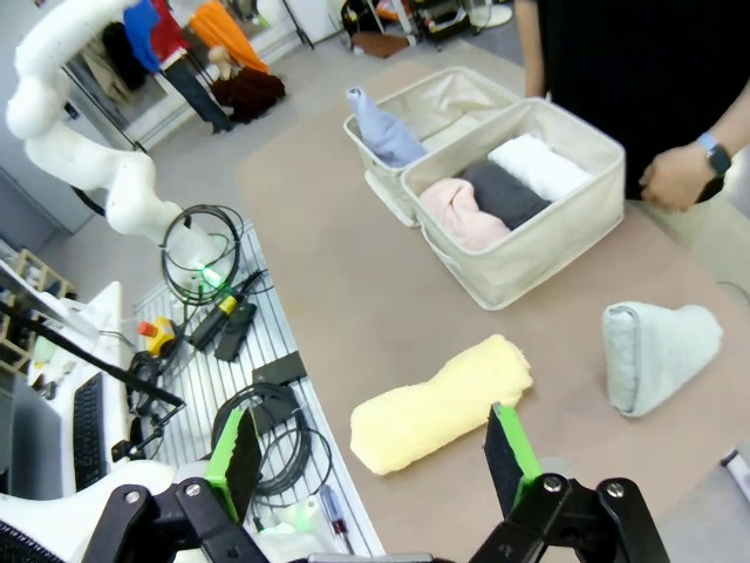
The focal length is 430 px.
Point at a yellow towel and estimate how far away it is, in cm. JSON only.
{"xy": [407, 422], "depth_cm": 49.2}
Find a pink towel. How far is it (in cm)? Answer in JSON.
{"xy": [449, 199], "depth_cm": 62.2}
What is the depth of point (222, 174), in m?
2.956
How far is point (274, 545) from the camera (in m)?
0.557
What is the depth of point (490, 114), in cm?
80.1
